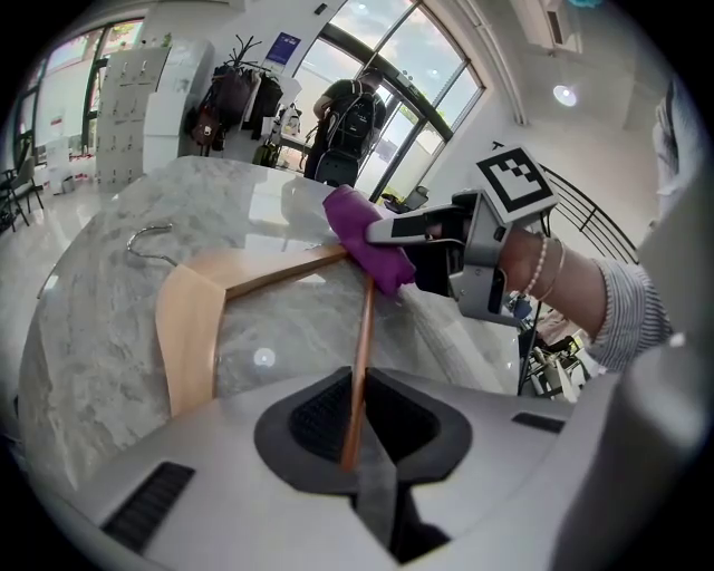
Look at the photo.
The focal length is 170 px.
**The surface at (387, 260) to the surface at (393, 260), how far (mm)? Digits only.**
7

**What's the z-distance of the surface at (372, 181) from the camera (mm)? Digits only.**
3408

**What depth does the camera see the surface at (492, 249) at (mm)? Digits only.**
114

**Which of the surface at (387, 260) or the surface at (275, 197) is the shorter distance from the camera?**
surface at (387, 260)

